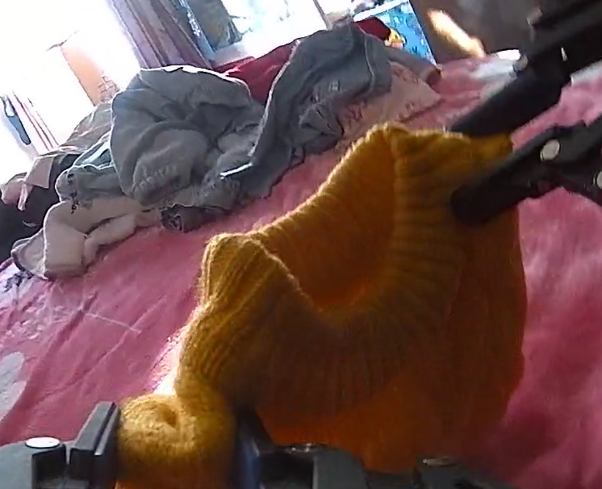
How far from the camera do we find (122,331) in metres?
0.570

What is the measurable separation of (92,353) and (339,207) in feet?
1.417

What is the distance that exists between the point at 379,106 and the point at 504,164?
58.2cm

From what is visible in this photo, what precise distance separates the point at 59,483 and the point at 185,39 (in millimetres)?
2568

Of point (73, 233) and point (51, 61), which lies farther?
point (51, 61)

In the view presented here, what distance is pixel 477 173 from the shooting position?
20.9 cm

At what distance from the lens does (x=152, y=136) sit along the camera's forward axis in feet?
2.784

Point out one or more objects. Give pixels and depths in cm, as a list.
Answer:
- yellow sweater (365, 323): 17.3 cm

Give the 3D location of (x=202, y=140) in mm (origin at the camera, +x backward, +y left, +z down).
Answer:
(-841, 138, -148)

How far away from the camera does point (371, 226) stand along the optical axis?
201 millimetres

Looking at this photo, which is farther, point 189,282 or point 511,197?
point 189,282

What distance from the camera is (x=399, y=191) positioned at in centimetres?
20.5

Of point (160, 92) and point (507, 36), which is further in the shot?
point (507, 36)

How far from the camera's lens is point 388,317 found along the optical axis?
179 millimetres

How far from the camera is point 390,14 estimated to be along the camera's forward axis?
1.829 metres

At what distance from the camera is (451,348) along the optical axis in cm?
20.8

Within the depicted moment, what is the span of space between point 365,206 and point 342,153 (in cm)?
53.8

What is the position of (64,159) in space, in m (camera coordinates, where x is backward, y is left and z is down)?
(-1.102, 0.455, -0.172)
